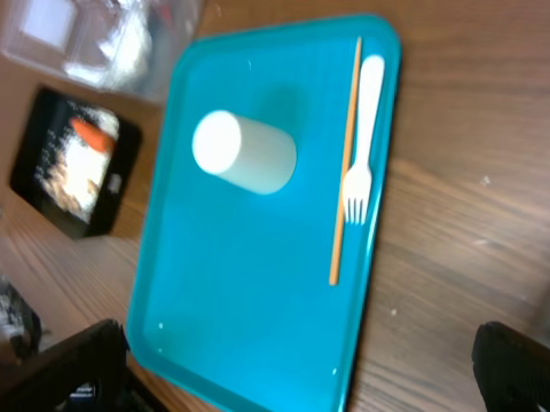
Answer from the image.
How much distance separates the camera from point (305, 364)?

Close to 14.0 in.

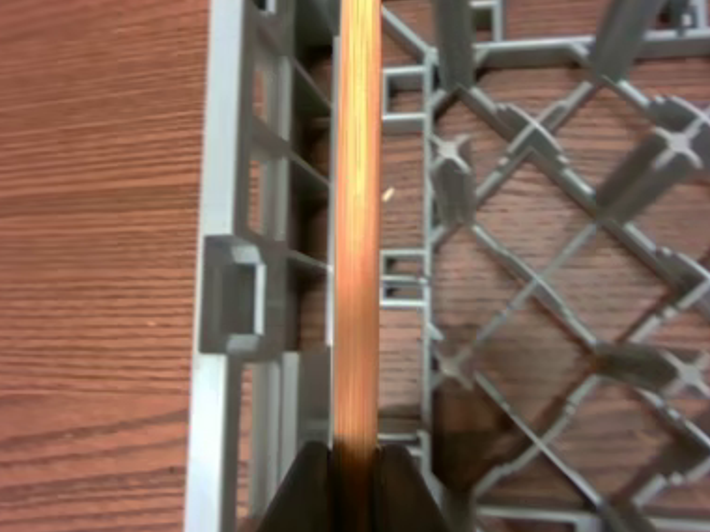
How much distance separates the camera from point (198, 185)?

Close to 10.5 in.

